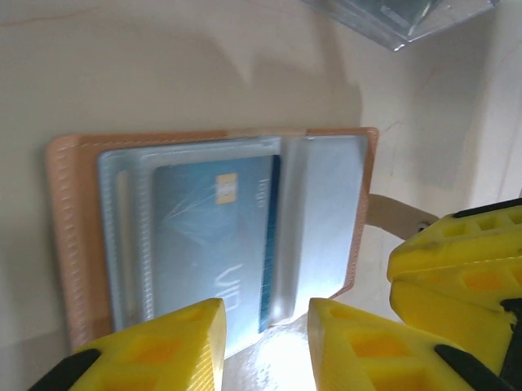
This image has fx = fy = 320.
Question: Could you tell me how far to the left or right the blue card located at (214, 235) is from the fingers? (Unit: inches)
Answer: 0.7 inches left.

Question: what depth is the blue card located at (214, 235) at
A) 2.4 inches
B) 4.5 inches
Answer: B)

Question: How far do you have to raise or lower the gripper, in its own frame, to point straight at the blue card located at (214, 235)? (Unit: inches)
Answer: 0.4 inches up.

